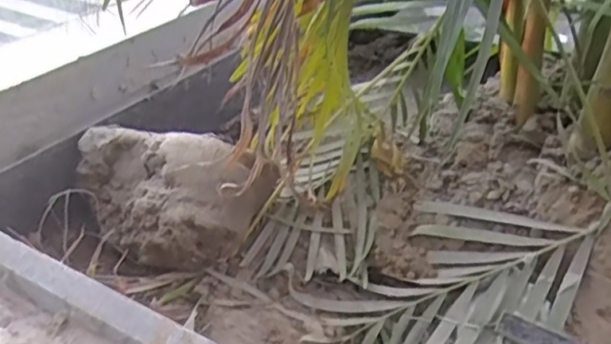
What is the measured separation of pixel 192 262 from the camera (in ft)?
2.195

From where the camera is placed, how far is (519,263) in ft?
2.187

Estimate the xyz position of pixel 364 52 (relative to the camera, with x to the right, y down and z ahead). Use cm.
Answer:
(11.5, -23.3, 121.0)

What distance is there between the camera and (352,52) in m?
1.220

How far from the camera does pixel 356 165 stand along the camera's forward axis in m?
0.825

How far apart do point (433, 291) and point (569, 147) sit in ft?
0.763

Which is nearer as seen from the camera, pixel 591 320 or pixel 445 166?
pixel 591 320

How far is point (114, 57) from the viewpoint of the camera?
2.603 feet

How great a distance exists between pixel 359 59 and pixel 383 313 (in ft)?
2.061

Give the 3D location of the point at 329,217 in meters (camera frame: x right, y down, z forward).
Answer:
(0.030, 0.057, 0.776)

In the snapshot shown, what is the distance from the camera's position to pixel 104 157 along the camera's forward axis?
70.9 cm

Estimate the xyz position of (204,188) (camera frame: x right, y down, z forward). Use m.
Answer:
(-0.107, 0.017, 0.658)

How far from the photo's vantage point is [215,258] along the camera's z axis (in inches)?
26.43

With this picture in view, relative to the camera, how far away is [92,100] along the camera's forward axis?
77.4 cm

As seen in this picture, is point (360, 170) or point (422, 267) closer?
point (422, 267)

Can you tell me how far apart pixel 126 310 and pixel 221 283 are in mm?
185

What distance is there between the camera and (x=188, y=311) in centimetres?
65.8

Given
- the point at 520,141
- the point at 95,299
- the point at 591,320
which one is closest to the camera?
the point at 95,299

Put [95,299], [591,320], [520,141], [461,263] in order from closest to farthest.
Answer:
[95,299] → [591,320] → [461,263] → [520,141]

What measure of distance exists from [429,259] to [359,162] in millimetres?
165

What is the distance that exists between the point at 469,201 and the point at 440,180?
0.180 feet

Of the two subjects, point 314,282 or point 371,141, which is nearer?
point 314,282

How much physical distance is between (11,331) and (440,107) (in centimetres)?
64.9
